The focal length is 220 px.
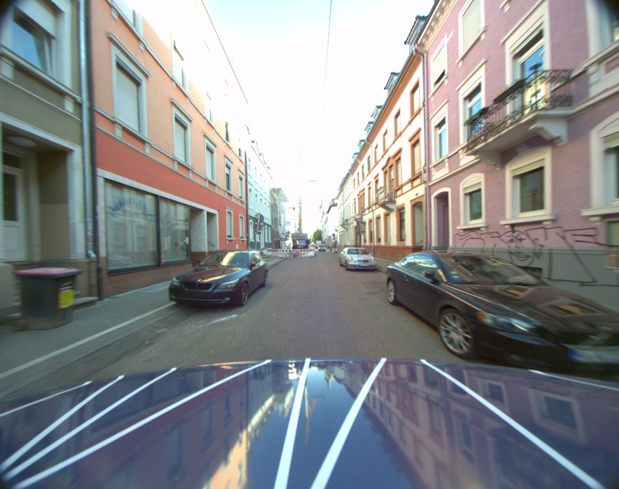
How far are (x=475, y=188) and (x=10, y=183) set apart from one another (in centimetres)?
1345

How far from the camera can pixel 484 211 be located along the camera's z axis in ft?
25.7

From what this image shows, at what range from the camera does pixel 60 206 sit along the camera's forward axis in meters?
5.41

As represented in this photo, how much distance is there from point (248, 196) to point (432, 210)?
1533 centimetres

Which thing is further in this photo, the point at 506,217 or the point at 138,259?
the point at 138,259

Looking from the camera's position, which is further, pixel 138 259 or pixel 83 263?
pixel 138 259

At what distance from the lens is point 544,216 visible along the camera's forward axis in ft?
19.7

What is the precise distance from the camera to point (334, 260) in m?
21.8

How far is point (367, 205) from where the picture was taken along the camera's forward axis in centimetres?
2442

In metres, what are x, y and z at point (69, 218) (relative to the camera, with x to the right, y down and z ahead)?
(-5.81, -0.63, 5.40)

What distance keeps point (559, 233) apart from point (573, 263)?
783 mm

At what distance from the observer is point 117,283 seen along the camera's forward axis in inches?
260

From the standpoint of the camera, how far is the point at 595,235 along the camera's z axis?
487cm

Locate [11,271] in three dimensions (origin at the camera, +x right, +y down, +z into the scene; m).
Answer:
(-6.60, 0.60, 4.93)

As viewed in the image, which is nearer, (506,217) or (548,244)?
(548,244)

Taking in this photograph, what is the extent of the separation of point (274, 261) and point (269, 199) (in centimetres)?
1238

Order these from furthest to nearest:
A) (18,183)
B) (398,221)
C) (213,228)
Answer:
1. (398,221)
2. (213,228)
3. (18,183)

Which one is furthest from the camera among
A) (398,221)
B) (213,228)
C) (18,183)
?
(398,221)

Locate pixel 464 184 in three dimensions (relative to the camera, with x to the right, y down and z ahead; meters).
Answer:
(6.11, -2.35, 8.84)

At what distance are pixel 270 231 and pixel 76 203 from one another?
85.0 feet

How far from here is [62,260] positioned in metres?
5.41

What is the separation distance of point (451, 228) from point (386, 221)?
914cm

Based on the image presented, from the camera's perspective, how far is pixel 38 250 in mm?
5419
